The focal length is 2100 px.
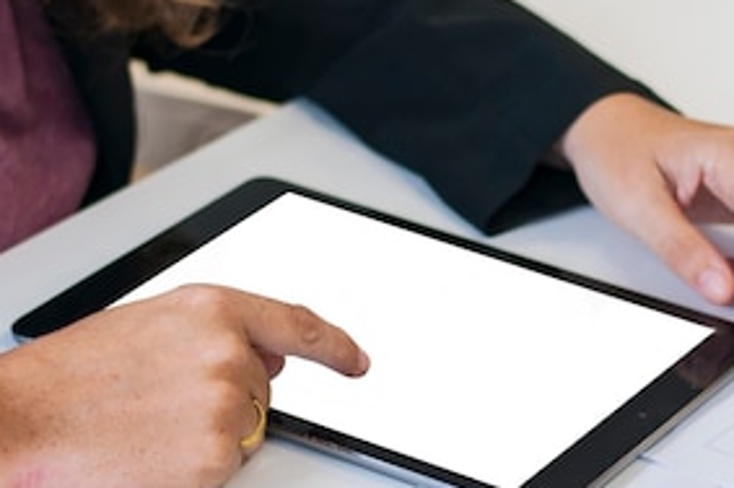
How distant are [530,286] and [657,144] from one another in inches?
4.9

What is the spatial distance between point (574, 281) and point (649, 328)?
54mm

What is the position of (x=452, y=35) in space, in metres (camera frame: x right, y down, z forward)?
(0.05, -0.12, 1.17)

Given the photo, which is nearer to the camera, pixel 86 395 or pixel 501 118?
pixel 86 395

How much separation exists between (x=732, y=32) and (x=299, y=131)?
28 centimetres

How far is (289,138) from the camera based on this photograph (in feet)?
3.77

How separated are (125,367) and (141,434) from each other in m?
0.03

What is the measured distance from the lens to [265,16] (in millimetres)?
1244

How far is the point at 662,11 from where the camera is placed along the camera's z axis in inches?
50.3

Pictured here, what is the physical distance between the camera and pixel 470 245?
1.01 metres

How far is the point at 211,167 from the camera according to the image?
1106 mm

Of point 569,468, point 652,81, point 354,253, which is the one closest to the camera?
point 569,468

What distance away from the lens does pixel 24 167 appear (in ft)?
4.01

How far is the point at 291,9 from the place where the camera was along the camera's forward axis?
1.23 meters

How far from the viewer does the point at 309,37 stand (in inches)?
48.1

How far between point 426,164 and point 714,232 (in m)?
0.16

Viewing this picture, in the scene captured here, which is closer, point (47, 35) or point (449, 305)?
point (449, 305)

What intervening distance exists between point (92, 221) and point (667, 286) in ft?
0.95

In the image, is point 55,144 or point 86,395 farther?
point 55,144

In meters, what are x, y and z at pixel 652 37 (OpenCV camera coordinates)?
(0.17, -0.12, 1.25)

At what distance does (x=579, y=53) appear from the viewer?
1136 millimetres

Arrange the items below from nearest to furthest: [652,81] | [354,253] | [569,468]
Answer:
[569,468] < [354,253] < [652,81]

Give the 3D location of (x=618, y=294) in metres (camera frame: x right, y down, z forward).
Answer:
(0.12, 0.02, 0.96)
